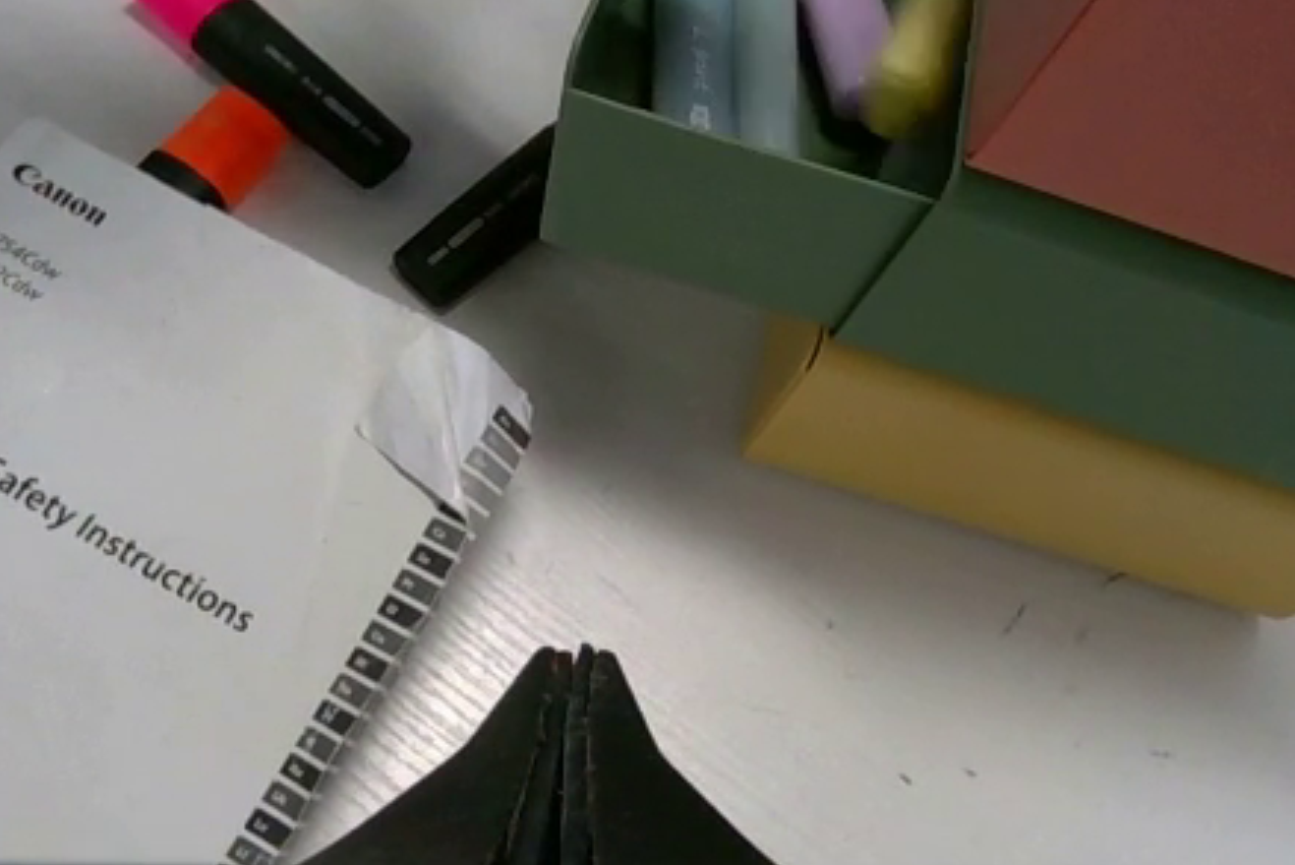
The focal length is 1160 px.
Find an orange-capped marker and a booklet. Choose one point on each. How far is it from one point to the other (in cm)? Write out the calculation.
Orange-capped marker: at (225, 149), depth ≈ 35.4 cm
Booklet: at (63, 571), depth ≈ 29.9 cm
Difference across the image ≈ 13.1 cm
Depth difference = 35.4 - 29.9 = 5.5 cm
Straight-line distance = sqrt(difference across the image^2 + depth difference^2) = sqrt(13.1^2 + 5.5^2) = 14.2 cm
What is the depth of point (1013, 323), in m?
0.270
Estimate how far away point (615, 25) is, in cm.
28.7
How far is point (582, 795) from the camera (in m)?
0.096
